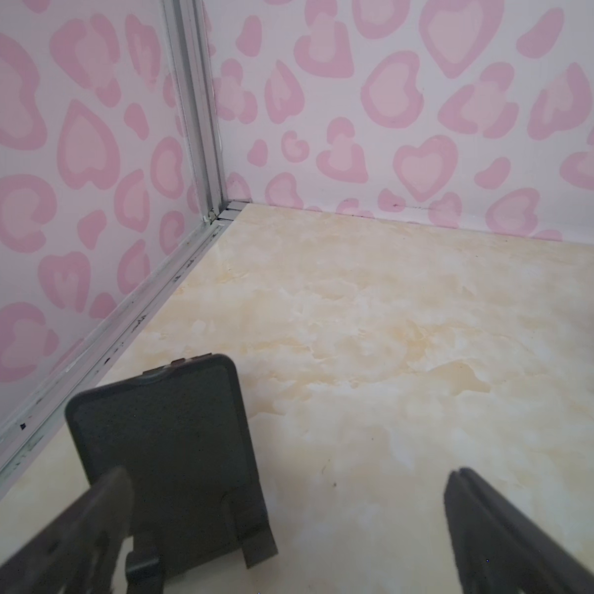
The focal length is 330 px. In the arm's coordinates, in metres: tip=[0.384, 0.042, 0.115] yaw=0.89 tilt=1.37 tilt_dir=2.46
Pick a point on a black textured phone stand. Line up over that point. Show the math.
Black textured phone stand: pixel (163, 423)
Spot straight below the gripper: below the picture
Gap right in the picture ≈ -0.051 m
Gap up in the picture ≈ 0.037 m
Picture right, in the arm's axes = (cos(yaw), sin(yaw)) = (cos(0.89), sin(0.89)) = (0.629, 0.777)
Picture up, in the arm's axes = (-sin(yaw), cos(yaw)) = (-0.777, 0.629)
Move = gap right × picture right + gap up × picture up = -0.051 × (0.629, 0.777) + 0.037 × (-0.777, 0.629) = (-0.061, -0.016) m
Target = tip + move = (0.384, 0.042) + (-0.061, -0.016) = (0.323, 0.026) m
Distance to move = √((-0.061)² + (-0.016)²) = 0.063 m
Already lined up (within 0.02 m)? 0.063 ≥ 0.02, so no
